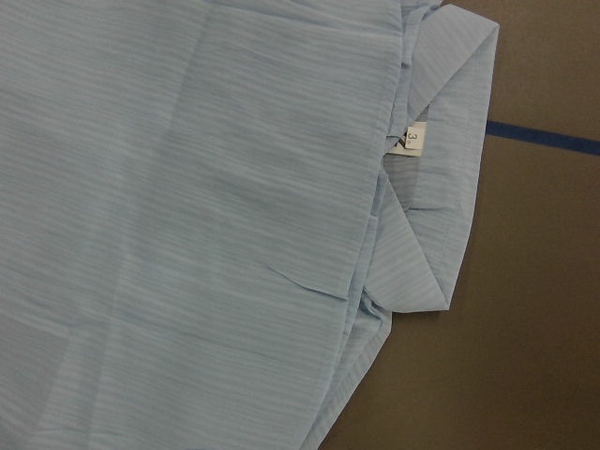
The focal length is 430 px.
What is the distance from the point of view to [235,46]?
0.31 m

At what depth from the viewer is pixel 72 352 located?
295 mm

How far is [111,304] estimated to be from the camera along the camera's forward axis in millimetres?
298

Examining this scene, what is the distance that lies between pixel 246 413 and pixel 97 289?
132 mm

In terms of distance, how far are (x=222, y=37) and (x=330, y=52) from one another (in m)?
0.08

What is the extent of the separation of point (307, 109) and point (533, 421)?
0.844ft

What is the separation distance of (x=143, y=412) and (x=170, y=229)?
125mm

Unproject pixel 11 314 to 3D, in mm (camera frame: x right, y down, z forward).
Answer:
(-200, 63, 298)

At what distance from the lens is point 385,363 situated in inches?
11.44

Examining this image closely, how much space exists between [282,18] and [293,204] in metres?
0.14

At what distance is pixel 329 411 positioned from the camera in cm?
28.7

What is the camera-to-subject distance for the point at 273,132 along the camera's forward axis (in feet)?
0.99

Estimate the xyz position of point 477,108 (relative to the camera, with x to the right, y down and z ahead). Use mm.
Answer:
(122, -80, 299)

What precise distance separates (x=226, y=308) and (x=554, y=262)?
0.732ft

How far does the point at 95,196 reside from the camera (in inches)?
12.02

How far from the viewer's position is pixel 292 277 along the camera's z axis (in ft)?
0.97

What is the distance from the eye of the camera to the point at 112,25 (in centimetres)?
31.4

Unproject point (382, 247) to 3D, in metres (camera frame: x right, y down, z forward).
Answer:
(0.055, 0.016, 0.293)
